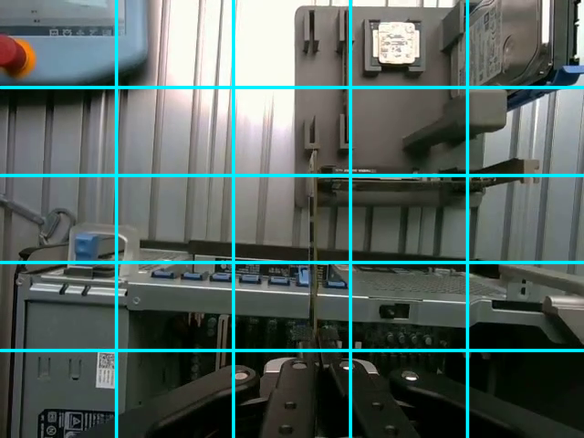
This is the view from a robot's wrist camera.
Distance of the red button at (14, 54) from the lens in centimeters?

Estimated at 33 cm.

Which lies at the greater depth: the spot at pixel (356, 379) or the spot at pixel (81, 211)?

The spot at pixel (81, 211) is deeper.

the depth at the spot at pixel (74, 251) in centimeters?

Estimated at 24 cm.

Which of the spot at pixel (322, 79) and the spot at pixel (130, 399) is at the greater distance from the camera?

The spot at pixel (322, 79) is more distant.

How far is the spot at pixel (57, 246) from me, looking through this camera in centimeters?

The depth is 26 cm.

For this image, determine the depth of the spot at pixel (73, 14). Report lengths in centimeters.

I'd say 35 cm.

